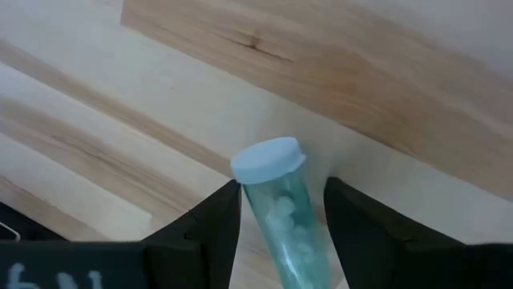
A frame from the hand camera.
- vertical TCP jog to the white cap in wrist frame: up: 0.016 metres
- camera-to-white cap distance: 0.099 metres
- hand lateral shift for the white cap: left: 0.005 metres
